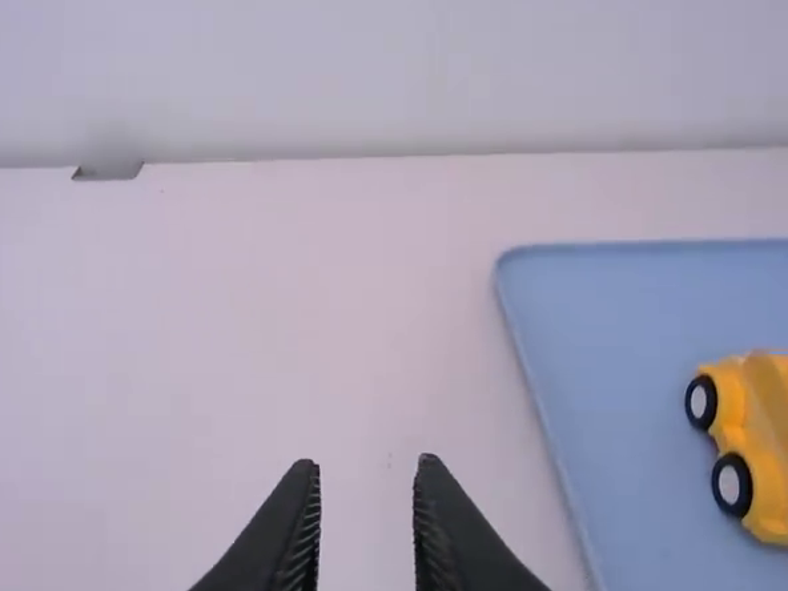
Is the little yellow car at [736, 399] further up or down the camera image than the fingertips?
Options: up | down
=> up
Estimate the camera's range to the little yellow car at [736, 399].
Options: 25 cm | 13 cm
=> 25 cm
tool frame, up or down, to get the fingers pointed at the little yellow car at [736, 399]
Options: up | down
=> down
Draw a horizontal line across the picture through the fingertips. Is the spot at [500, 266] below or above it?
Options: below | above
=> above
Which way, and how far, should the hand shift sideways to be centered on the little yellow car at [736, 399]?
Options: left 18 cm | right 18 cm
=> right 18 cm
